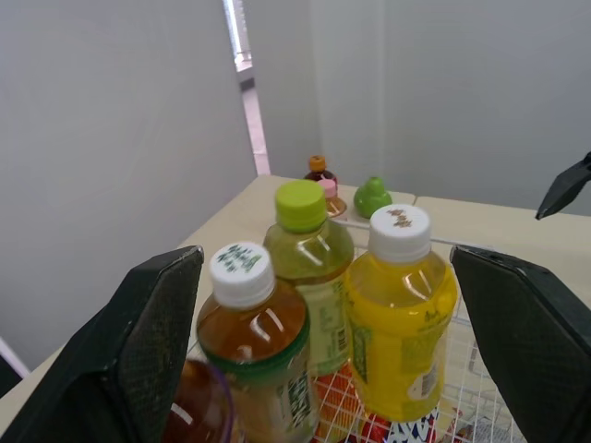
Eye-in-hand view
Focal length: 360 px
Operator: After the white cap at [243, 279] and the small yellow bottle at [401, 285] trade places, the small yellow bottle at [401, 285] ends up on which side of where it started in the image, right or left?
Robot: Left.
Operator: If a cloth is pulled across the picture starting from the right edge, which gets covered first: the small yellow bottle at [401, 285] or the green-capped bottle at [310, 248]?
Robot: The small yellow bottle.
